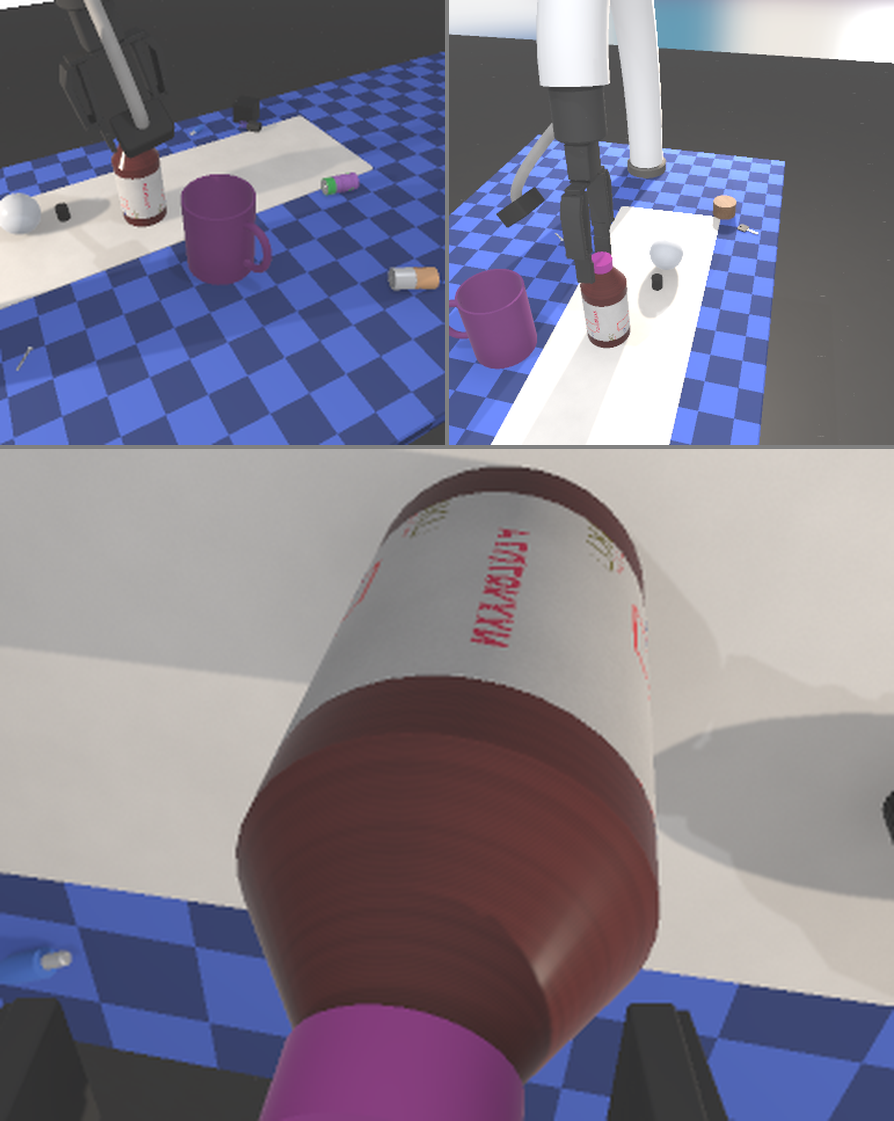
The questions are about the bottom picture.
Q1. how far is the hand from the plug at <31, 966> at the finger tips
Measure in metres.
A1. ~0.258 m

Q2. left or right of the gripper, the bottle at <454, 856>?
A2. right

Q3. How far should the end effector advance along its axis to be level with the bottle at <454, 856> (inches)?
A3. ~0.6 in

